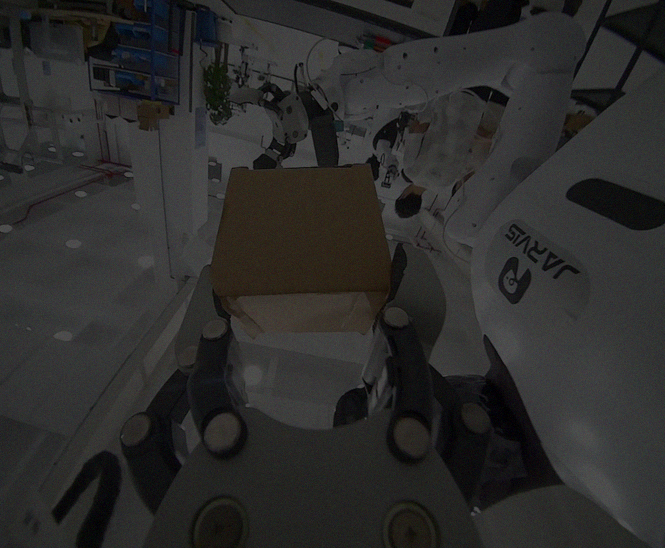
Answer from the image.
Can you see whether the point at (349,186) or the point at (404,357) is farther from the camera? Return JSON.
{"answer": "point at (349,186)"}
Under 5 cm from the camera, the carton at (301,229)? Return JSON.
{"answer": false}
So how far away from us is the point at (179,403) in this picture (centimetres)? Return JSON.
{"answer_cm": 7.8}
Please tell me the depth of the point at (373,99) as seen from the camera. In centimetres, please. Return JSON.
{"answer_cm": 43.1}
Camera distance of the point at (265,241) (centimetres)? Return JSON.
{"answer_cm": 10.8}
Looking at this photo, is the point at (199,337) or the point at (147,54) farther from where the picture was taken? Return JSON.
{"answer": "point at (147,54)"}
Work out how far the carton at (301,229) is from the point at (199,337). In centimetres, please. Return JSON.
{"answer_cm": 5.8}
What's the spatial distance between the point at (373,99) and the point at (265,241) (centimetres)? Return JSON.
{"answer_cm": 44.7}
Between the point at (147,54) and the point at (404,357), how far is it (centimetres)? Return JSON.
{"answer_cm": 532.5}
